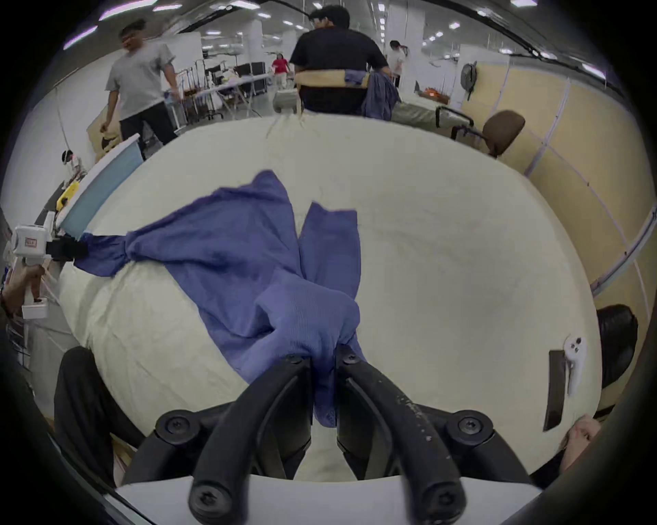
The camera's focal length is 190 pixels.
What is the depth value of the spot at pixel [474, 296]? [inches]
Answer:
9.5 in
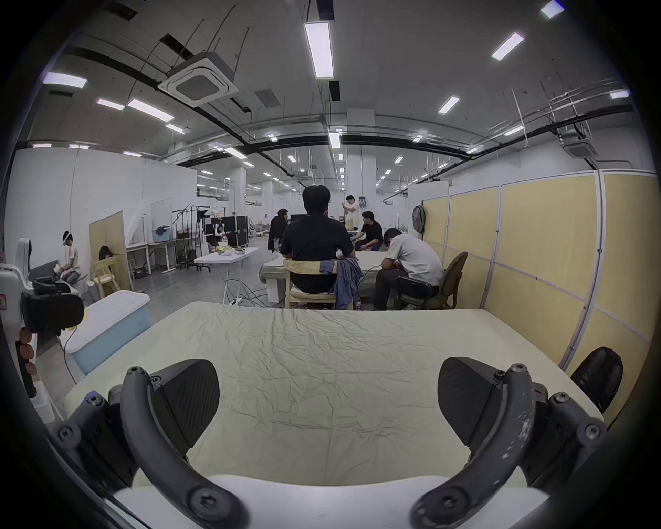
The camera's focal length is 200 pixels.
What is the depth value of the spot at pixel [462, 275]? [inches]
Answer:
70.2 in
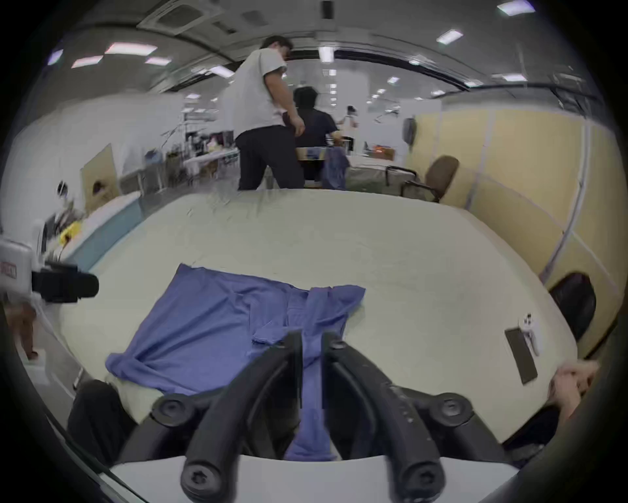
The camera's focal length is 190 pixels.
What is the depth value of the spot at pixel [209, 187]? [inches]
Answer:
129.1 in
